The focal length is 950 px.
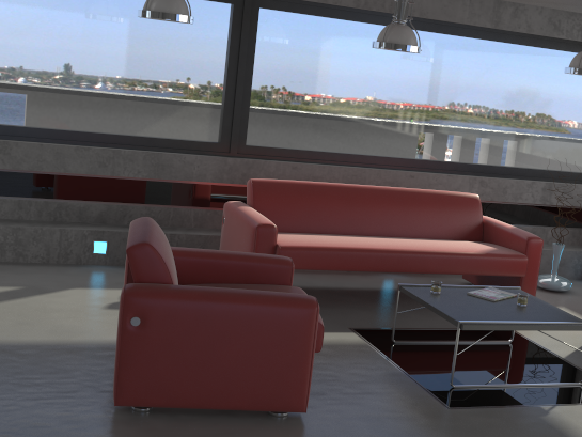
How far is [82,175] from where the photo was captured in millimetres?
8379

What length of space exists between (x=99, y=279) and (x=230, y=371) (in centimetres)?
300

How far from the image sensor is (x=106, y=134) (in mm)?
8464

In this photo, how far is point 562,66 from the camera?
9796 mm

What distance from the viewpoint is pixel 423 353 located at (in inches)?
260

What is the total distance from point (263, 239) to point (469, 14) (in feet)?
11.5

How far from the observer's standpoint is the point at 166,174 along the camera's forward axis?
8592mm

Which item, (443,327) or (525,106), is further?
(525,106)

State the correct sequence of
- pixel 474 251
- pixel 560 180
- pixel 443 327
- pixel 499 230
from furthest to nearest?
pixel 560 180
pixel 499 230
pixel 474 251
pixel 443 327

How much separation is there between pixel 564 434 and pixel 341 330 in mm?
2083

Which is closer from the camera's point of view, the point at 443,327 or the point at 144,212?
the point at 443,327

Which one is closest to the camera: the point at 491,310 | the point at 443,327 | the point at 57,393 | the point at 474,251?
the point at 57,393

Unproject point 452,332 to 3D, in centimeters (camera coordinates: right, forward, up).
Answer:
(124, 722, -88)

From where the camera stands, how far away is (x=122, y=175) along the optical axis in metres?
8.48

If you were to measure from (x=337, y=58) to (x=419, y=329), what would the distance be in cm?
304

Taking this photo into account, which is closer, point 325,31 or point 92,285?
point 92,285

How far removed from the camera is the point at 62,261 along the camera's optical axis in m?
8.14

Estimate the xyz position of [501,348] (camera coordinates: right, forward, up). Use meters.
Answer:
(1.56, 6.91, -0.97)

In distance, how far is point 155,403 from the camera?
501 cm

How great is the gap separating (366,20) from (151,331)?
4956mm

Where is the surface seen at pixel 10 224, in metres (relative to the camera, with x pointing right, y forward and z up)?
(-2.31, 8.03, -0.05)

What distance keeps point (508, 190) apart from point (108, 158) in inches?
160

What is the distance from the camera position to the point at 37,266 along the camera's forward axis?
796 centimetres
